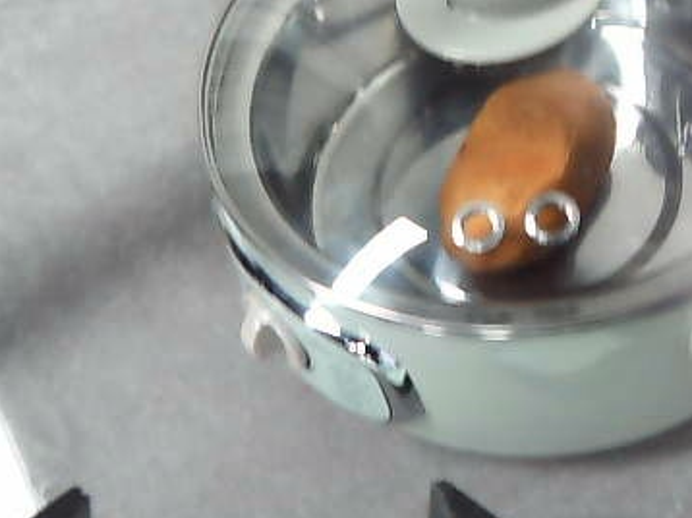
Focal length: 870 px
Prompt: Point (358, 116) is how far from point (201, 348)? Answer in millimeters. Tell me briefly.
Response: My estimate is 145 millimetres.

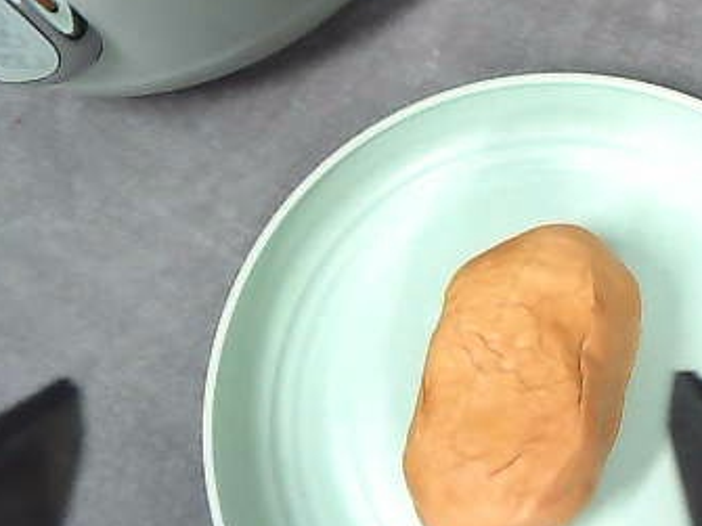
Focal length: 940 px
Prompt: Point (457, 28) is how far from point (357, 336)? Answer in millimeters. Tell me briefly.
Response: My estimate is 118 millimetres.

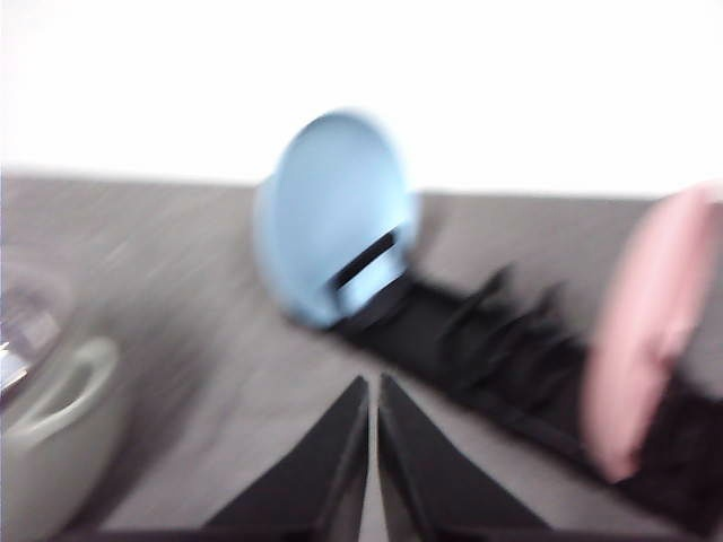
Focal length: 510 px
Prompt: Point (578, 474) is how far from point (270, 256)? Answer in millimeters. Tell me briefly.
Response: My estimate is 301 millimetres.

